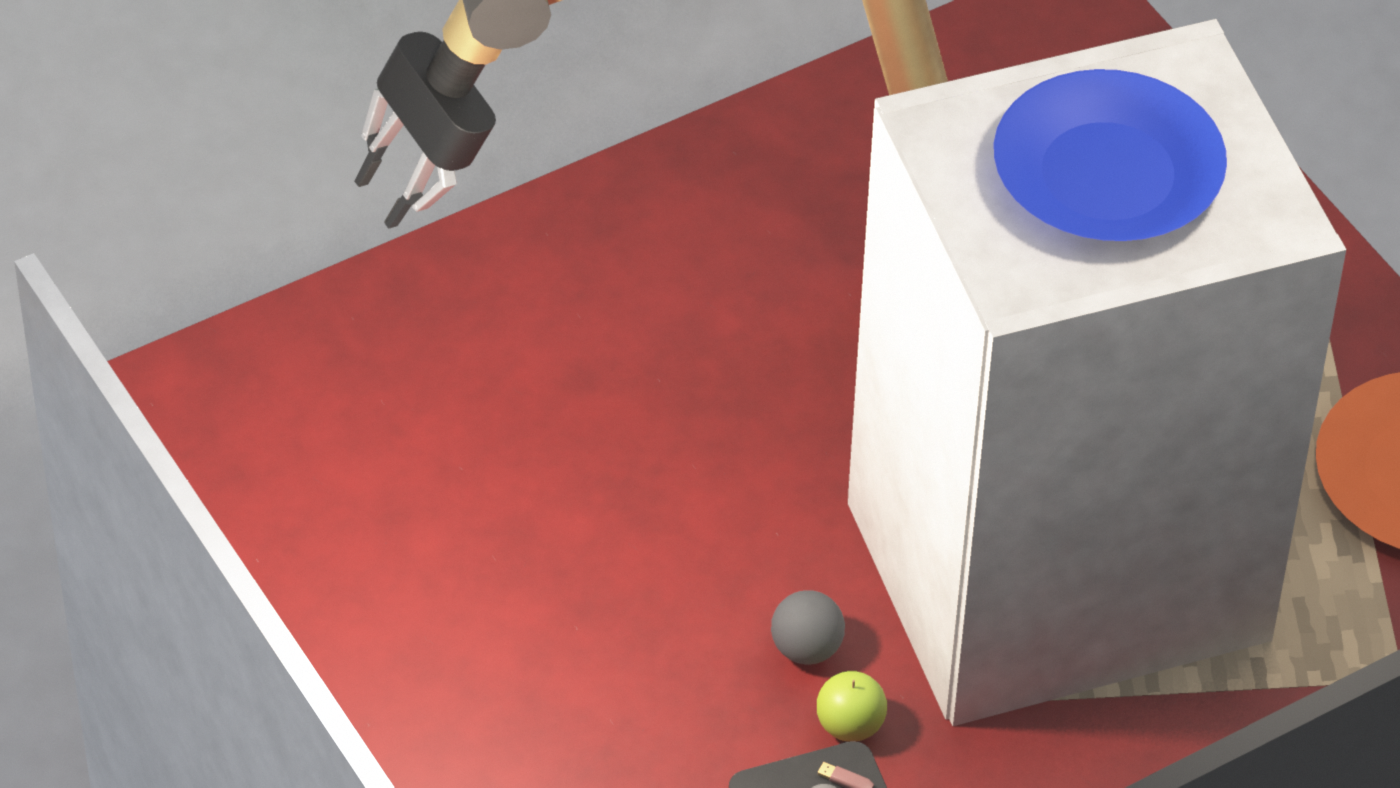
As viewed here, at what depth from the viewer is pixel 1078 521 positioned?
3968mm

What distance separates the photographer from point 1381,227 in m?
5.71

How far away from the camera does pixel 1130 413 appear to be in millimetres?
3873

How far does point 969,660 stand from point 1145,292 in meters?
0.46

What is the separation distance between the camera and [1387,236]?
570.3cm

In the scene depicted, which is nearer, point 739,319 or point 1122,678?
point 1122,678

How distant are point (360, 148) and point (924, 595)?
182.8 centimetres

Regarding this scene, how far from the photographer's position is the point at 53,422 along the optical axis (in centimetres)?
436.9

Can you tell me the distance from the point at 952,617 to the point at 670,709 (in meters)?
0.28

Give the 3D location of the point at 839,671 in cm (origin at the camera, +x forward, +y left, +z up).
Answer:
(418.3, -12.6, -25.1)

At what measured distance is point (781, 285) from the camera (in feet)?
14.69

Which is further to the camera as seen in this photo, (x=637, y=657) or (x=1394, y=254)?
(x=1394, y=254)

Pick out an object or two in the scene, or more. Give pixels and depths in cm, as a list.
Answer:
- USB stick (844, 777): 399.4 cm
- ball (808, 627): 413.9 cm

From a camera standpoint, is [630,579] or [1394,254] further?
[1394,254]

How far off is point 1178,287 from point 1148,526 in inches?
12.29

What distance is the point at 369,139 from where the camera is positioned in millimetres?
4234

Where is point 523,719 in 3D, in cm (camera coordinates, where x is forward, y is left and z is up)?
(414.3, 15.8, -29.1)

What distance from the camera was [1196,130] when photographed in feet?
12.66
